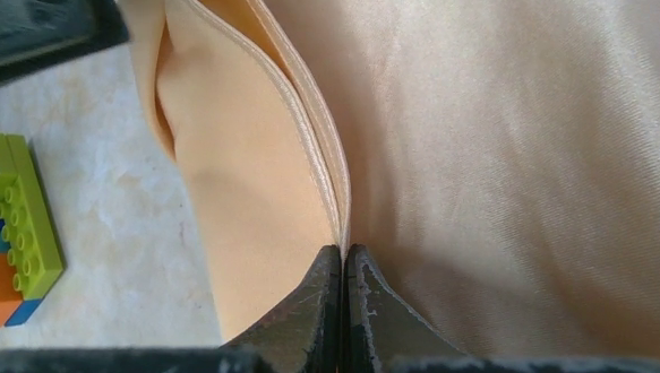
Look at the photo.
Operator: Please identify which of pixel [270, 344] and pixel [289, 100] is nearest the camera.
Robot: pixel [270, 344]
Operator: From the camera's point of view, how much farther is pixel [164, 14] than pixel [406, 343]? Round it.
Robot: 10 centimetres
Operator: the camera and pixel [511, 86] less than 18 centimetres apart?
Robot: yes
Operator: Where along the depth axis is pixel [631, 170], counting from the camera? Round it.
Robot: 11 centimetres
